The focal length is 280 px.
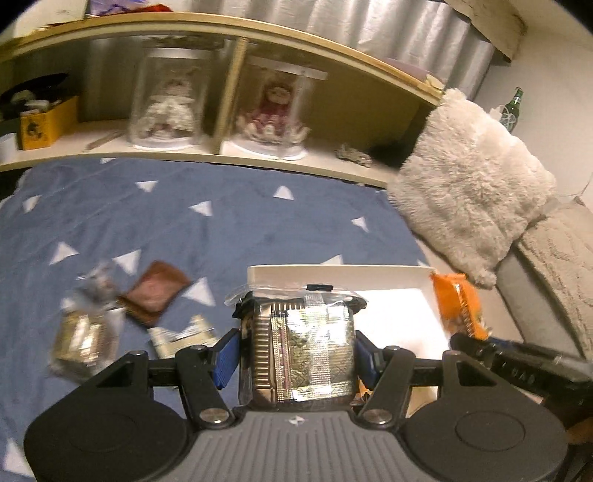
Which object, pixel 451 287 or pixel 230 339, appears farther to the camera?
pixel 451 287

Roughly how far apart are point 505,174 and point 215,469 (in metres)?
0.665

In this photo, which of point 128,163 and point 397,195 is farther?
point 397,195

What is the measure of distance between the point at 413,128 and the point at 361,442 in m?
1.011

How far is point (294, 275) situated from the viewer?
1.133 feet

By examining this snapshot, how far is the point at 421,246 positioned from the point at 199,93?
0.585 meters

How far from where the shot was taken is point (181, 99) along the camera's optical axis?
1.469 ft

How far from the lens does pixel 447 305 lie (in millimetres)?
228

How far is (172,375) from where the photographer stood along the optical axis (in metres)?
0.087

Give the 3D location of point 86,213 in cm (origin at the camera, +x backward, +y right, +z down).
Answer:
(-31.7, -30.8, -8.7)

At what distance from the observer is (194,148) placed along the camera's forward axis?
507mm

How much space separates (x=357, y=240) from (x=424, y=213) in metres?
0.205

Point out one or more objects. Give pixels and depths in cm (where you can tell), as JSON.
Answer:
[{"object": "brown wrapped square", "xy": [153, 294], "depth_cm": 28.4}, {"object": "clear-wrapped silver-and-gold snack pack", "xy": [307, 349]}]

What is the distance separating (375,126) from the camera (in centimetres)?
79.9

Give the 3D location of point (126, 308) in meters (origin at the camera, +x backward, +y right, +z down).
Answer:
(-0.260, -0.184, 0.040)

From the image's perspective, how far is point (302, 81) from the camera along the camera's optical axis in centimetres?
45.8

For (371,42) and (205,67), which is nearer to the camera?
(205,67)

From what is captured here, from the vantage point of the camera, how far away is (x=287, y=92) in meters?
0.533
